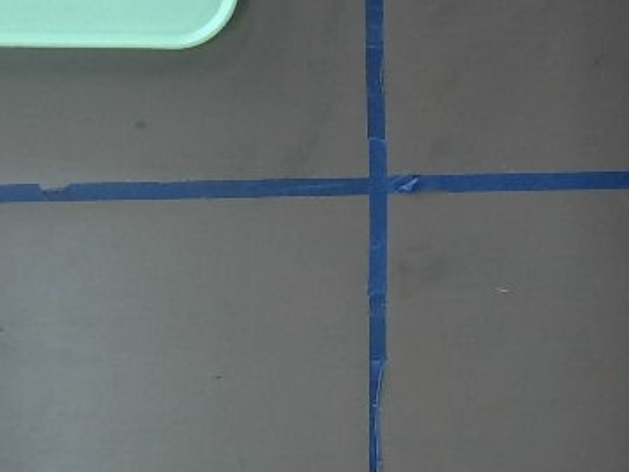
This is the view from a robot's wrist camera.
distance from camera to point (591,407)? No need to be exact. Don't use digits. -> forty-eight centimetres
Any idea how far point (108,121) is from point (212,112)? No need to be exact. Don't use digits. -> six centimetres
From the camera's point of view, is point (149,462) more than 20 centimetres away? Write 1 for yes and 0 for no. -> 1
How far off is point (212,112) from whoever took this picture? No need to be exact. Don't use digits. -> forty-six centimetres
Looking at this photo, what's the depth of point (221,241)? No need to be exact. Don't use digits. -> forty-seven centimetres
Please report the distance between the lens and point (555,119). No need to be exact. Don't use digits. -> forty-seven centimetres
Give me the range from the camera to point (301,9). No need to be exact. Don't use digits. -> forty-six centimetres
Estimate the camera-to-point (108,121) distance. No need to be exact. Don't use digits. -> forty-six centimetres
